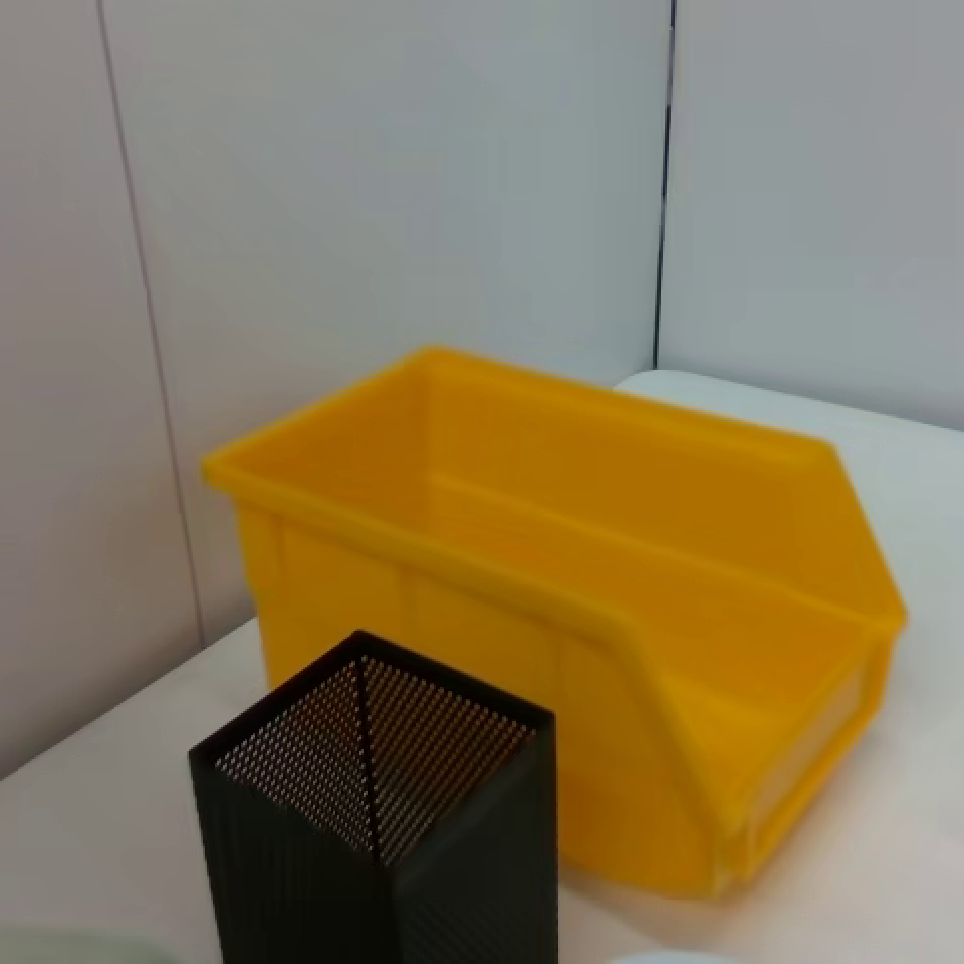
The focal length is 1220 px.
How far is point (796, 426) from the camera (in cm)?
73.5
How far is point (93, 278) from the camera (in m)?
0.470
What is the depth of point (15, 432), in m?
0.462
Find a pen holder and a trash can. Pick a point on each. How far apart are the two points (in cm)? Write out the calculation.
Pen holder: at (378, 828), depth ≈ 39.7 cm
Trash can: at (565, 601), depth ≈ 36.3 cm
Difference in the image plane ≈ 9.5 cm
Depth difference = 39.7 − 36.3 = 3.4 cm
Straight-line distance = √(difference in the image plane² + depth difference²) = √(9.5² + 3.4²) = 10.1 cm
